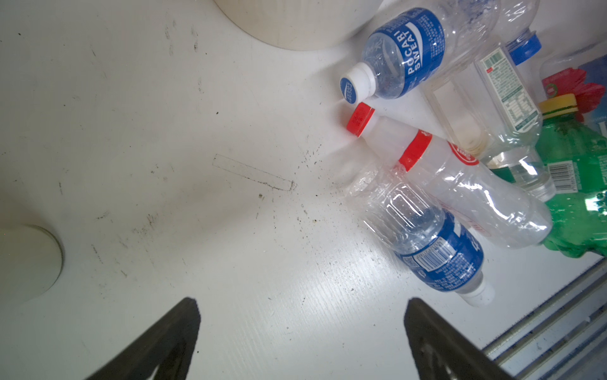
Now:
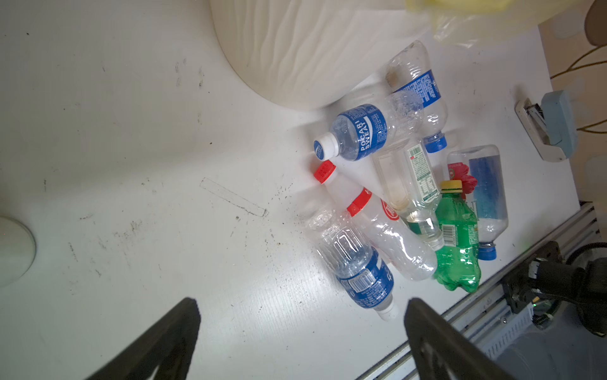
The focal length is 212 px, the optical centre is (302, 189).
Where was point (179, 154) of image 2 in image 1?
[185, 131]
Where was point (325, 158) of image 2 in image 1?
[359, 99]
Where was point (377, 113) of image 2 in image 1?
[425, 14]
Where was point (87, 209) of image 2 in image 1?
[102, 207]
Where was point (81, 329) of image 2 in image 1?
[117, 334]
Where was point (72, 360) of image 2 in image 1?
hidden
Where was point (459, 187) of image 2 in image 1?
[571, 104]
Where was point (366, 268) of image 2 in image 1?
[439, 236]
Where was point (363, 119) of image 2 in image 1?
[406, 27]
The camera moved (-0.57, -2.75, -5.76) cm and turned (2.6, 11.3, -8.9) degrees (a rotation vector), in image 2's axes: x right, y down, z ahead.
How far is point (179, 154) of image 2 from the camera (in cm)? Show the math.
In image 1: (185, 131)
Lens distortion: small
With the camera's turn undone = (185, 131) rotated by (-2.6, -11.3, 8.9) degrees = (137, 111)
Parallax in y = 111 - 154 = -43 px
Pixels from centre = 111 - 189 = -78 px
Depth = (focal length * move down - pixels from centre * move ahead) / parallax = (212 * (-2.75) - (-78) * (-5.76)) / (-43) = (-583 - 449.28) / (-43) = -1032.28 / (-43) = 24.0 cm
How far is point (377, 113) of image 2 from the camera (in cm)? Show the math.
In image 1: (425, 14)
Lens distortion: small, but non-square pixels can throw off triangulation
Estimated depth: about 26.6 cm
